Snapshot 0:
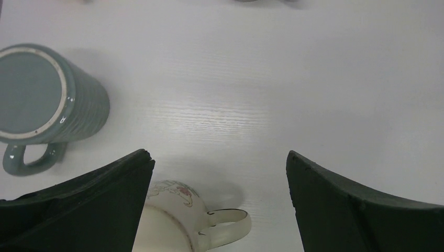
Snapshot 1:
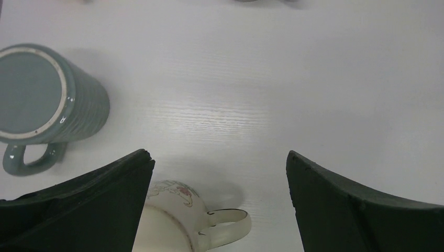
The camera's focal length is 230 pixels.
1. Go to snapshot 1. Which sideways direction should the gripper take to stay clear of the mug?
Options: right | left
right
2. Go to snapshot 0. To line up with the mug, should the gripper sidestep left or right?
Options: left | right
left
